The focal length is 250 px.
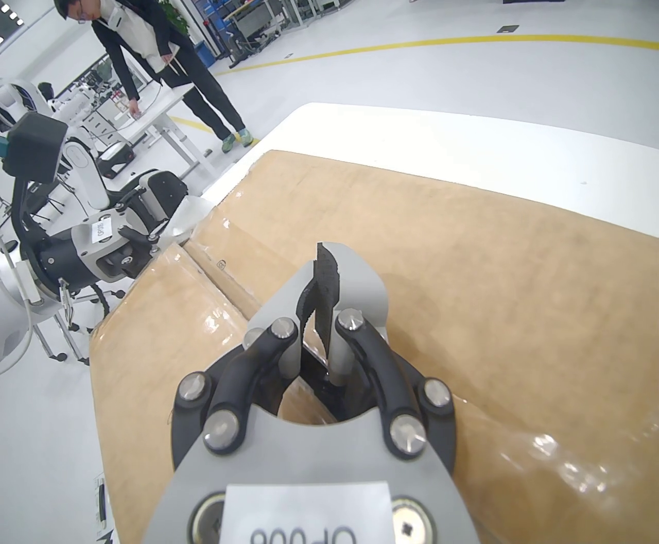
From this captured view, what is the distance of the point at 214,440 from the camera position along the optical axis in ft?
0.17

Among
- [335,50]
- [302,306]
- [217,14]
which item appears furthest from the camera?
[217,14]

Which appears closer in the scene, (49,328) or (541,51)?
(541,51)

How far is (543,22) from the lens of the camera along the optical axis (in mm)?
1354

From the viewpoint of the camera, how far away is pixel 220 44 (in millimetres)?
4406

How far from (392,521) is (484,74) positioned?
6.559ft

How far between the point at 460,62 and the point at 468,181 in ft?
6.12

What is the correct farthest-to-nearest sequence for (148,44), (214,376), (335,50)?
(335,50) → (148,44) → (214,376)

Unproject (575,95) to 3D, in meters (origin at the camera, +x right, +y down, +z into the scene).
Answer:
(1.208, -0.796, 1.015)

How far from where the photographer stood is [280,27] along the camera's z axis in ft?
13.43

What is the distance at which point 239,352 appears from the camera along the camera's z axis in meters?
0.08

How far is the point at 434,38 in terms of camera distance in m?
1.81

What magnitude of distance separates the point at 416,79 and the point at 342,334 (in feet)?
6.93

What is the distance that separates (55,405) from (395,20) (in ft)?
14.01

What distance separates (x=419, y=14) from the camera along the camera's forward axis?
2182mm

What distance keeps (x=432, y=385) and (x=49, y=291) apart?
304 mm

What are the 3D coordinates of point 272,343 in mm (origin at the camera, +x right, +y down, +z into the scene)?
(-15, 25, 79)

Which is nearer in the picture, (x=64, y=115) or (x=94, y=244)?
(x=94, y=244)

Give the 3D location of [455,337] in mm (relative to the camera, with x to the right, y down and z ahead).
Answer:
(63, 34, 111)

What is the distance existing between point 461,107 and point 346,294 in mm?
1677

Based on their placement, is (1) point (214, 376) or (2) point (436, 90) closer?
(1) point (214, 376)

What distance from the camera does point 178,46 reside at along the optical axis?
1559 mm

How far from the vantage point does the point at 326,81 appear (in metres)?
2.20
